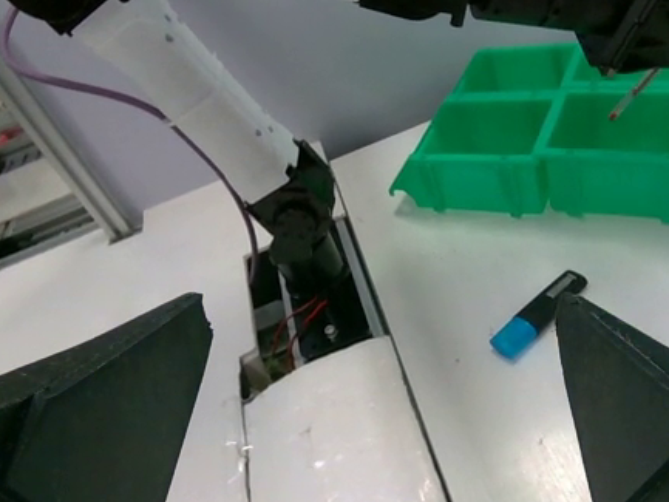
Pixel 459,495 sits 429 mm from the camera.
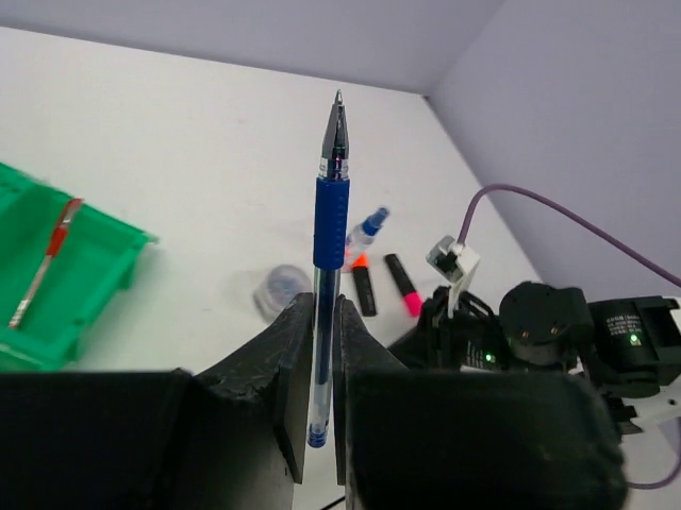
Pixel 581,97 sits 776 mm from the camera.
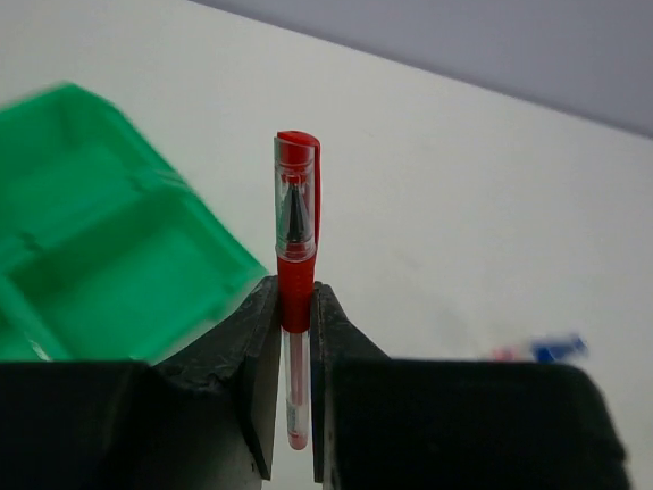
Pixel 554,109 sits 678 mm from the camera.
